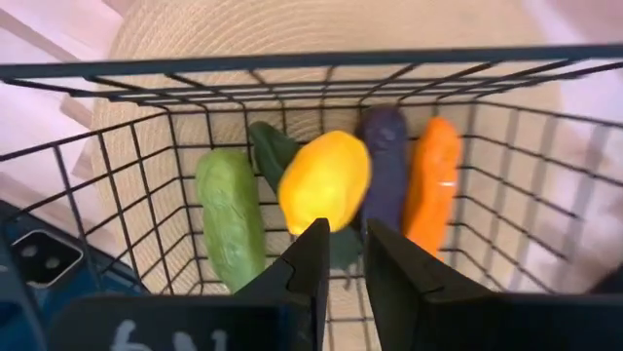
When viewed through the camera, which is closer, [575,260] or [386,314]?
[386,314]

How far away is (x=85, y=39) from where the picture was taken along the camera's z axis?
8.59 inches

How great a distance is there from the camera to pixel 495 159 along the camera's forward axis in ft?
0.832

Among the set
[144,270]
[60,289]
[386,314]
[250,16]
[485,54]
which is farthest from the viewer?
[144,270]

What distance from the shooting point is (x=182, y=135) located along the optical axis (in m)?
0.242

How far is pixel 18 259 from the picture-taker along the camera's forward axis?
9.15 inches

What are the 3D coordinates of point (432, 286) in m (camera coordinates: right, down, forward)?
(0.023, 0.021, 0.061)

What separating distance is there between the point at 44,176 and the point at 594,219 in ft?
1.558

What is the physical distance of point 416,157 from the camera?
22.8 cm

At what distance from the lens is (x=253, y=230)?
235 millimetres

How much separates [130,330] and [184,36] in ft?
0.748

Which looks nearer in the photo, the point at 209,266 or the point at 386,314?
the point at 386,314

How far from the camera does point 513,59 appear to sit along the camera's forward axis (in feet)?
0.345

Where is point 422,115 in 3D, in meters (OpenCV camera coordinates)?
(0.082, -0.046, 0.239)

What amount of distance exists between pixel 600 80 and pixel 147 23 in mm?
335

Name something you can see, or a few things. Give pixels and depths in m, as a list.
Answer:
- lemon [325, 182]: 0.184 m

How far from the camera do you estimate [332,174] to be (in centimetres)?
18.5

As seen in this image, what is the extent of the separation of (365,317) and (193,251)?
17.6 centimetres
